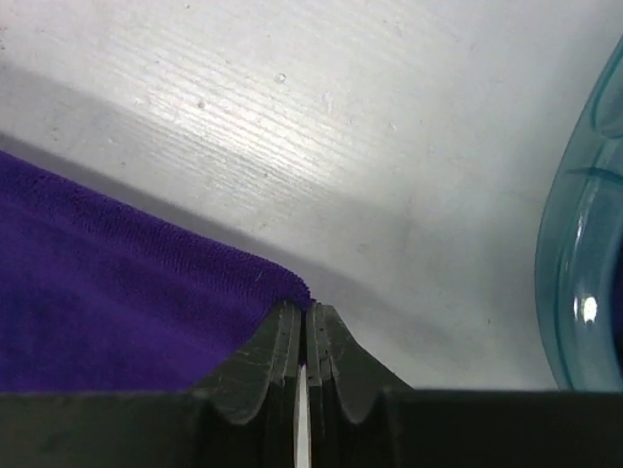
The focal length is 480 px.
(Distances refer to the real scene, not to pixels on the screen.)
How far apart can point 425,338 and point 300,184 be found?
9.2 cm

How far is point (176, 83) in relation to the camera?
8.78 inches

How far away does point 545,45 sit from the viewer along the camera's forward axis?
21.4 cm

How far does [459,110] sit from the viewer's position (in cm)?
21.8

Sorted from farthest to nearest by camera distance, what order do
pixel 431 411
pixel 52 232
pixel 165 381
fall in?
pixel 165 381 > pixel 52 232 > pixel 431 411

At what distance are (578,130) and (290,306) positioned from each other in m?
0.106

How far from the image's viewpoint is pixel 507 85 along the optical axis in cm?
21.6

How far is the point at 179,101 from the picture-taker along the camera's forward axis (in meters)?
0.224

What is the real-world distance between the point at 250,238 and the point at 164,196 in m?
0.045

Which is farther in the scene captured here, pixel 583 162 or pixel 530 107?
pixel 530 107

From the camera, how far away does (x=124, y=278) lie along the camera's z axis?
0.208 metres

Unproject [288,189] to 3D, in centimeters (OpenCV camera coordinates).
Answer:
(-1.1, -2.0, 22.3)

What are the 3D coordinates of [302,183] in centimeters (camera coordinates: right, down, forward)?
(-0.4, -2.3, 22.3)

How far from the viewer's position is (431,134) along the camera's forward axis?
219 millimetres

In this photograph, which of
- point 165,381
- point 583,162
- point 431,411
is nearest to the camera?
point 431,411

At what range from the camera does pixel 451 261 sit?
0.727ft

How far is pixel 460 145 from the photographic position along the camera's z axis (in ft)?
0.717

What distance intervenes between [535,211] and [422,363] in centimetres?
8.6

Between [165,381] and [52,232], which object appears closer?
[52,232]

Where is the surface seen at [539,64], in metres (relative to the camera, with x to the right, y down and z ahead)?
(0.101, -0.075, 0.215)

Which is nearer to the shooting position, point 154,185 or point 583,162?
point 583,162

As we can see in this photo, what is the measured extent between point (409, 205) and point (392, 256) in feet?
0.081

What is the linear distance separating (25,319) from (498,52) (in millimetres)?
253
